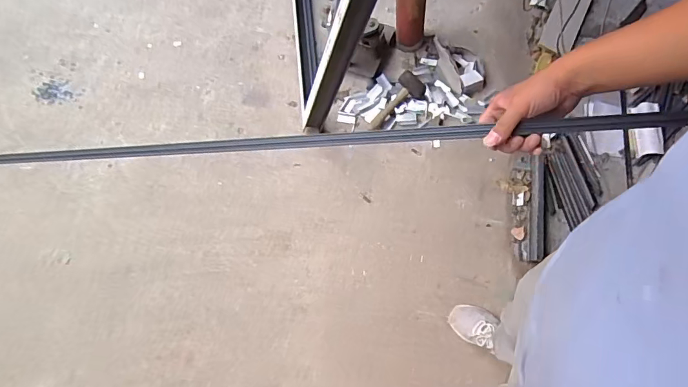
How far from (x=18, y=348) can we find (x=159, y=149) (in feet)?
4.05

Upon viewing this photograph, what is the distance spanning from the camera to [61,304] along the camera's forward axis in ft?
5.27

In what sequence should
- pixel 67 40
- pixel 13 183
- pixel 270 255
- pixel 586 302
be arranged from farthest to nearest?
pixel 67 40, pixel 13 183, pixel 270 255, pixel 586 302

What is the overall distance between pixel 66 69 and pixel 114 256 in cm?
80.3

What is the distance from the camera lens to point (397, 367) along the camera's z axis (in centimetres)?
137.5

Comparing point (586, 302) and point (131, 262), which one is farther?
point (131, 262)

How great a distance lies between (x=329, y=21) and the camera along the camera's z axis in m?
1.51

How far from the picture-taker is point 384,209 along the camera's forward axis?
60.75 inches

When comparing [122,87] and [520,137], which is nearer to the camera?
[520,137]

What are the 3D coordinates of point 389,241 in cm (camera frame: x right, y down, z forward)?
(16.4, 16.5, 150.4)

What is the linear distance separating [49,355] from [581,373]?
173.9cm

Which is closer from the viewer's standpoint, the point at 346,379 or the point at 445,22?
the point at 346,379

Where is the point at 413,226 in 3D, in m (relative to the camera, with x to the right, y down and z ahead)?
(0.248, 0.113, 1.508)

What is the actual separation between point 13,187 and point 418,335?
1515mm

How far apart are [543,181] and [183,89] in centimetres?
139.8

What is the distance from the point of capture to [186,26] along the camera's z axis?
185.7 cm

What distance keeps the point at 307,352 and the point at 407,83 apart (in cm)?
97.7

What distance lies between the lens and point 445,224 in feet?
4.88

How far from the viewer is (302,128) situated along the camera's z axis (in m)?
1.62

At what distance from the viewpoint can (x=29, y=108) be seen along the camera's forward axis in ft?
5.94

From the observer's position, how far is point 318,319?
4.757 feet

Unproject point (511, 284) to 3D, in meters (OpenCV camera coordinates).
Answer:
(0.545, 0.293, 1.365)

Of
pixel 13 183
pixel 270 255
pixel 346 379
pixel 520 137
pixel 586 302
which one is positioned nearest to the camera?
pixel 586 302
